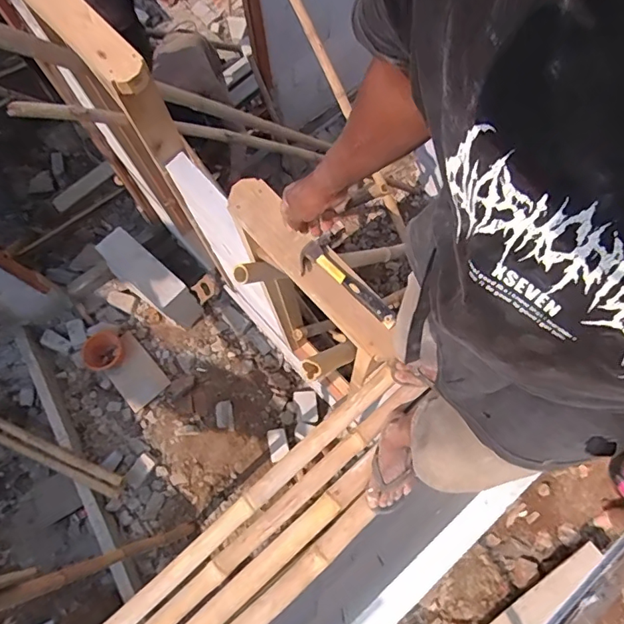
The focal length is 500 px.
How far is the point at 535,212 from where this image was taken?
242 mm

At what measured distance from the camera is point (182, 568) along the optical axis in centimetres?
121.6

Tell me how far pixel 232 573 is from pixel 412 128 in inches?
44.50

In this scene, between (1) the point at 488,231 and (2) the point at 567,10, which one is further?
(1) the point at 488,231

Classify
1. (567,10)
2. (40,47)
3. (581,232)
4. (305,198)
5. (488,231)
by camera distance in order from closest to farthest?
(567,10), (581,232), (488,231), (305,198), (40,47)

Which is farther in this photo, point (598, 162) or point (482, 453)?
point (482, 453)

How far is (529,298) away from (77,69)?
1779 millimetres

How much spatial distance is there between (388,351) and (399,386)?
1.087 feet

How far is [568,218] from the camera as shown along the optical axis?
0.23 meters

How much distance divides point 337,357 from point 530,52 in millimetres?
1109

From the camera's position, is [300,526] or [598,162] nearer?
[598,162]

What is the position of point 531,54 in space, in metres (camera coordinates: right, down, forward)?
(0.091, -0.106, 0.205)

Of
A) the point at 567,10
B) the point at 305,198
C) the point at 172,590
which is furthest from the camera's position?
the point at 172,590

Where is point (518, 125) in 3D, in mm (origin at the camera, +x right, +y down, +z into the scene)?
(94, -84, 224)

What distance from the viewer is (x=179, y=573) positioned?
3.977 feet

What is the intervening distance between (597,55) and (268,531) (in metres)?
1.24

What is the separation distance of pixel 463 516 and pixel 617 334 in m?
1.20

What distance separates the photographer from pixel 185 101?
7.170ft

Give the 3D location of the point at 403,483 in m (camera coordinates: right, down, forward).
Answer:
(0.227, 0.427, 1.209)

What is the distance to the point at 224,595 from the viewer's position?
1191 mm

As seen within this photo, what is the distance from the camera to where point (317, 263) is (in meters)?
1.11

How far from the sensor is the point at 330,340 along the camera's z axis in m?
2.91

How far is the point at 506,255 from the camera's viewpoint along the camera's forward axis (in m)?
0.27
